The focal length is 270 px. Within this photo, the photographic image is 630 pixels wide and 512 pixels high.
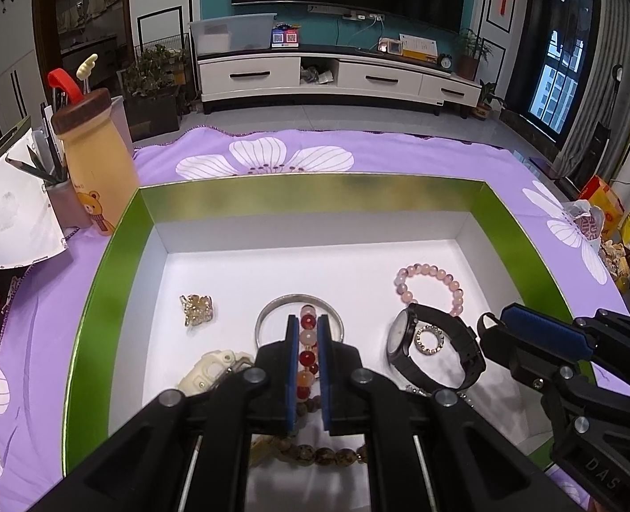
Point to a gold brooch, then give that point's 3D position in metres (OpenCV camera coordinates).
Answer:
[196, 309], at (-0.079, 0.036, 0.169)

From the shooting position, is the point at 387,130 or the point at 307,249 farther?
the point at 387,130

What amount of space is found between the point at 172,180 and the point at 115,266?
190 mm

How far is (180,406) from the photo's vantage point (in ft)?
0.204

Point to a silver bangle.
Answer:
(271,314)

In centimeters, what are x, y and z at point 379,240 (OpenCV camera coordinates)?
(5.6, -1.3, 23.3)

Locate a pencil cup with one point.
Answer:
[62, 198]

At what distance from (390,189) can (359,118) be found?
1.562 meters

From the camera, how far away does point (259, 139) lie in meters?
0.350

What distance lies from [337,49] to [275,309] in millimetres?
1832

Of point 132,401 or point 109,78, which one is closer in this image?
point 132,401

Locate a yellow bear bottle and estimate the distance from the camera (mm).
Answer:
(93, 158), 168 mm

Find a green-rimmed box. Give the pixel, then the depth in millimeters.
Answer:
[97, 327], 105 millimeters

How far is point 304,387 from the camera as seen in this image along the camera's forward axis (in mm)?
144

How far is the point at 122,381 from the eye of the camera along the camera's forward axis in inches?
4.63

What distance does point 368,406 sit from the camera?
0.229 ft

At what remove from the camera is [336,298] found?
0.199 m

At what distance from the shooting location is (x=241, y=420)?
6.0cm

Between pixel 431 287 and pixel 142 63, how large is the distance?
6.155 feet

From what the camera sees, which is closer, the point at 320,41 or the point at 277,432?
the point at 277,432

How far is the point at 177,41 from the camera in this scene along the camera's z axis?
3.940 feet

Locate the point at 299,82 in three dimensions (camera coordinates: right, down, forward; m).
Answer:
(-0.085, -1.058, 1.419)

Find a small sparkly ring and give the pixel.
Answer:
[429,339]
